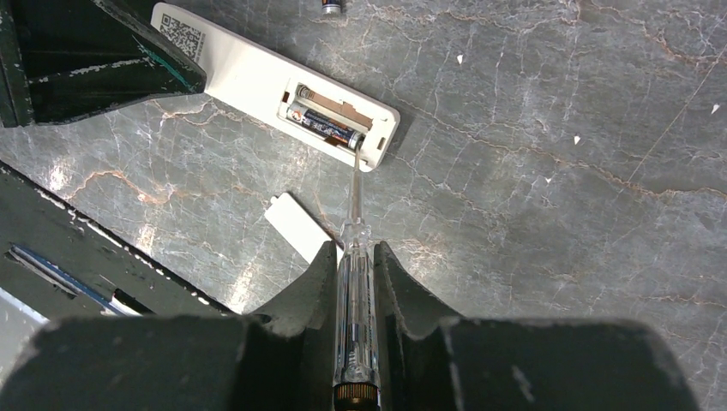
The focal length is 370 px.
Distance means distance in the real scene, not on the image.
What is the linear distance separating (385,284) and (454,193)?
0.411 feet

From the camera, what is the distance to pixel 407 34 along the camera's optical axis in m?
0.194

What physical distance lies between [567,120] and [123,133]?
0.918ft

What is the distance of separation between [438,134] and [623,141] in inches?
3.57

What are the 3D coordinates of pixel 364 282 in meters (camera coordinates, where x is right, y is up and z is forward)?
(0.001, -0.025, 0.121)

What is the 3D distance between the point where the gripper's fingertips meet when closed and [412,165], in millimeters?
80

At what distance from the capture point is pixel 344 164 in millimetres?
222

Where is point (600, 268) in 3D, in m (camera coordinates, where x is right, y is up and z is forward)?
(0.131, -0.034, 0.202)

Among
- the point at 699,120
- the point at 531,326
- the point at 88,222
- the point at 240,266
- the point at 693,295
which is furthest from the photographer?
the point at 88,222

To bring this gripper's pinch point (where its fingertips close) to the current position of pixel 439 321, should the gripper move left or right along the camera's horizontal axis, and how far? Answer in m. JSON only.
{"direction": "right", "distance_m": 0.017}

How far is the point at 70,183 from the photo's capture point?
28.1 cm

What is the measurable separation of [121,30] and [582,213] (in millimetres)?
235

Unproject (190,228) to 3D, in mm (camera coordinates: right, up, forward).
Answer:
(-122, -15, 264)

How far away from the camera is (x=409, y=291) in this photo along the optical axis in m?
0.093

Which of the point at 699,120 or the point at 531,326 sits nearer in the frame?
the point at 531,326

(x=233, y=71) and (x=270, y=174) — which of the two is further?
(x=270, y=174)

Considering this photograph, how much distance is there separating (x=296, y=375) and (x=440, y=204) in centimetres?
17.3

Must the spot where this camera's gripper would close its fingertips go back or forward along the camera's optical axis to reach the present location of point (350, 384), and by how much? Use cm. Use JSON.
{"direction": "back", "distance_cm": 6.1}

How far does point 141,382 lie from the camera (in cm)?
3.0

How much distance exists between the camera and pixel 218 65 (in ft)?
0.663

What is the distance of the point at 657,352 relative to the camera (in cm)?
3.2

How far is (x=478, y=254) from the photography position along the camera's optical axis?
0.710ft

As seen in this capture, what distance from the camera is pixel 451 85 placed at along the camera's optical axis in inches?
7.69

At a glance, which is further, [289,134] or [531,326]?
[289,134]

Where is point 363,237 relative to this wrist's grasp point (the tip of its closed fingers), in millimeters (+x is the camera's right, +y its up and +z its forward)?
(2, 4, 4)

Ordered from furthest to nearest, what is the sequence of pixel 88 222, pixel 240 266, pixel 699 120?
1. pixel 88 222
2. pixel 240 266
3. pixel 699 120

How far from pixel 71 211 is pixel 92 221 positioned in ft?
0.063
